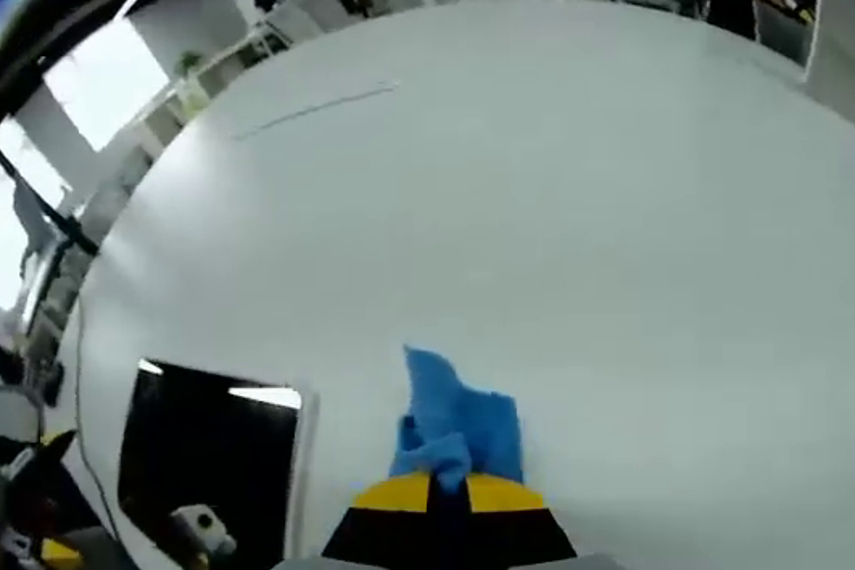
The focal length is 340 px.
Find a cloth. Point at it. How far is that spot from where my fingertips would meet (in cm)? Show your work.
Where the fingertips would meet: pixel (458, 459), depth ≈ 12.8 cm
Cloth: pixel (458, 430), depth ≈ 11.3 cm
Ahead = object depth - fingertip depth = 11.3 - 12.8 = -1.5 cm
Right of the fingertips ≈ -0.2 cm
Down from the fingertips ≈ -1.7 cm
Distance = sqrt(ahead^2 + right^2 + down^2) = sqrt((-1.5)^2 + (-0.2)^2 + (-1.7)^2) = 2.3 cm
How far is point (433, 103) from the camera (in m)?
0.31
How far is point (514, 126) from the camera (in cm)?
26.5
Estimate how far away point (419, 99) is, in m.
0.33
